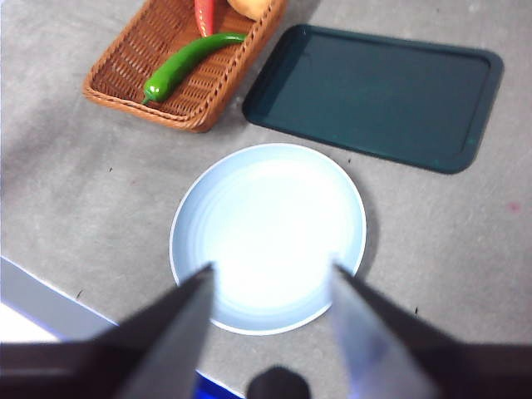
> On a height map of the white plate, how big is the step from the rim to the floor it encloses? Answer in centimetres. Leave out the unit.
2
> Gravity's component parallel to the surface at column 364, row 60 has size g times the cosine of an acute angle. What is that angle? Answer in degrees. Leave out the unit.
89
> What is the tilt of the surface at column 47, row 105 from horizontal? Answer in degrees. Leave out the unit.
0
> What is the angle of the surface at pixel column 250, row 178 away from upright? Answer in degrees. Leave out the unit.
89
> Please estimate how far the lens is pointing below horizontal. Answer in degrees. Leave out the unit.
61
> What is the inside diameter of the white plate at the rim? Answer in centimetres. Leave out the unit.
19
